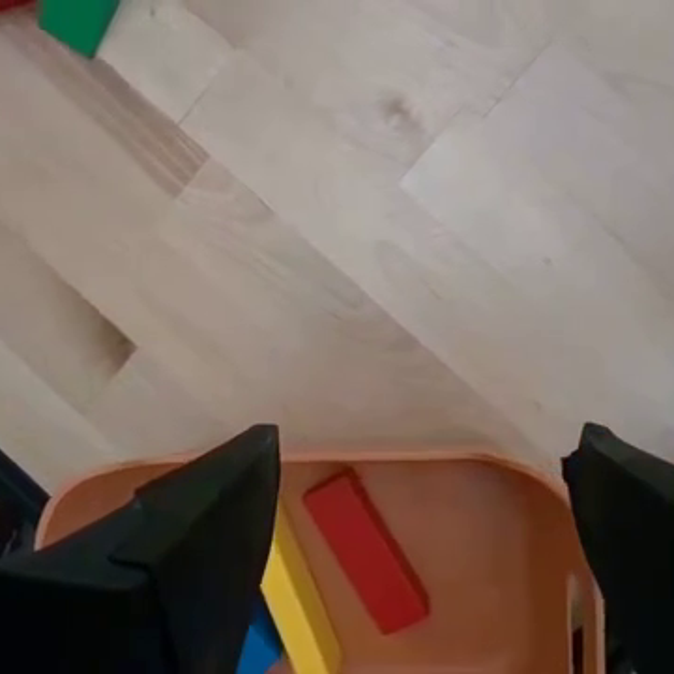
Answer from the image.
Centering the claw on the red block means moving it 0.5 inches left and 5.2 inches down.
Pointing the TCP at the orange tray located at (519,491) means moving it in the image down.
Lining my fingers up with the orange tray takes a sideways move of 2.3 inches right.
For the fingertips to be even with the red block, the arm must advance 5.2 inches.
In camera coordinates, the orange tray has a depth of 11.1 inches.
